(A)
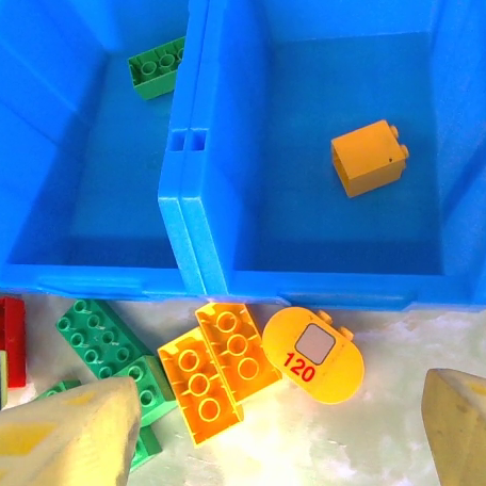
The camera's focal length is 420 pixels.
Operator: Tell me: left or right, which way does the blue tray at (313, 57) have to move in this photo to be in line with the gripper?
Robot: left
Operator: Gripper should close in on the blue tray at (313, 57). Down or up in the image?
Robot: up
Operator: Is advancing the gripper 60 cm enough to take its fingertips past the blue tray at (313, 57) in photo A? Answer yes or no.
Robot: yes
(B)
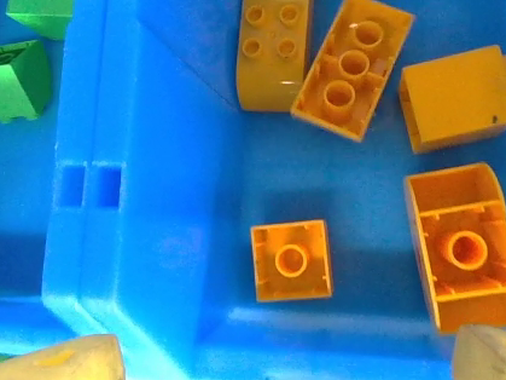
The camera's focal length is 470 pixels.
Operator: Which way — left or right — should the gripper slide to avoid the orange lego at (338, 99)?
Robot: left
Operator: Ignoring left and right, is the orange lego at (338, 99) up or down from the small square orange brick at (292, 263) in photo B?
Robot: up
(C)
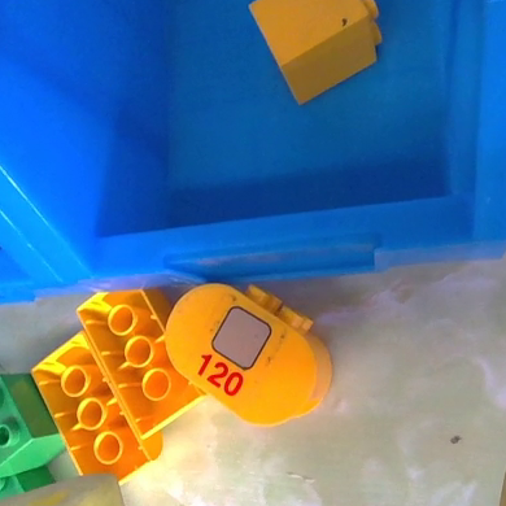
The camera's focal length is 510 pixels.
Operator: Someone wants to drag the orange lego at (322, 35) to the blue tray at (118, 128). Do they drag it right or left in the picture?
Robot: left
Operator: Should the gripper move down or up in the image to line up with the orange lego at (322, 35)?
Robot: up
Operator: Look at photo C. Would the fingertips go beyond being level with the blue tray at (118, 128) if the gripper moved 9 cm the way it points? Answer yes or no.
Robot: no
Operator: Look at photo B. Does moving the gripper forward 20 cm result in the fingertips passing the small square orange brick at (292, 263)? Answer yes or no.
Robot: yes
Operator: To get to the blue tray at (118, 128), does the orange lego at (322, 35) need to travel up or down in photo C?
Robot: down
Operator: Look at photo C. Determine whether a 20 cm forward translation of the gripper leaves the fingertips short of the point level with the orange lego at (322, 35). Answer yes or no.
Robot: no
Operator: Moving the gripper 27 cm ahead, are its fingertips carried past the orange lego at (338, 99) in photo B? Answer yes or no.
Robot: yes
